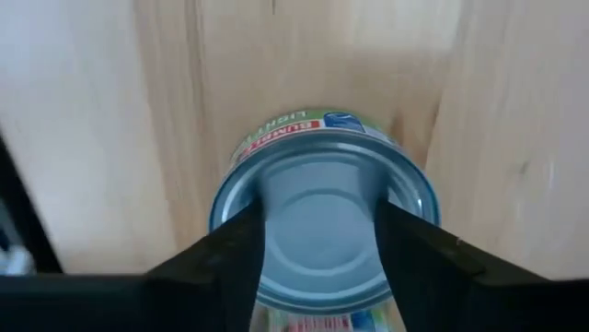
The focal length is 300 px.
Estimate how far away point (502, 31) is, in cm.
9.9
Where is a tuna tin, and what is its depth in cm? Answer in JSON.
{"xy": [319, 161], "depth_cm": 9.7}
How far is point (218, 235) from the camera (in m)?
0.076
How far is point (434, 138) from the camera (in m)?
0.116
